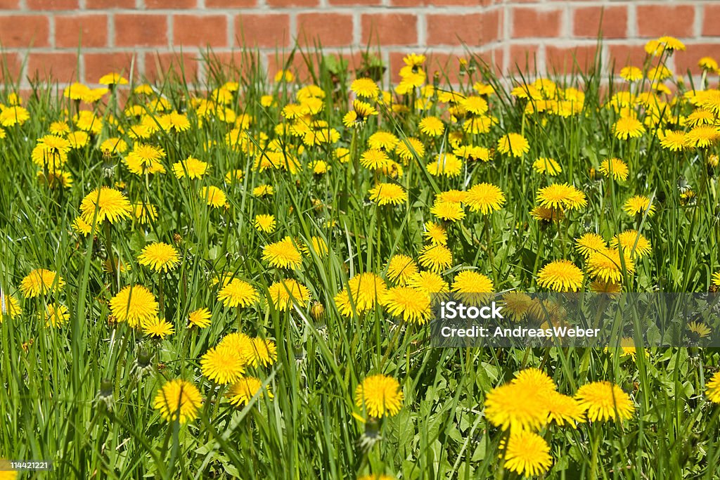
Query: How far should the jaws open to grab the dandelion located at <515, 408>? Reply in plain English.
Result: Width-wise, the dandelion located at <515, 408> comes in at 4.4 cm.
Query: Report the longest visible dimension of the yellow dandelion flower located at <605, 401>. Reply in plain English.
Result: The length of the yellow dandelion flower located at <605, 401> is about 4.4 cm.
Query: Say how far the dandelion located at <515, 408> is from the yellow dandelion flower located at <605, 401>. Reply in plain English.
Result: The dandelion located at <515, 408> and the yellow dandelion flower located at <605, 401> sit about 9.6 cm from each other.
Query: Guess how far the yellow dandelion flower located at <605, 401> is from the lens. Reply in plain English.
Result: The z-distance from the camera to the yellow dandelion flower located at <605, 401> is 86.2 cm.
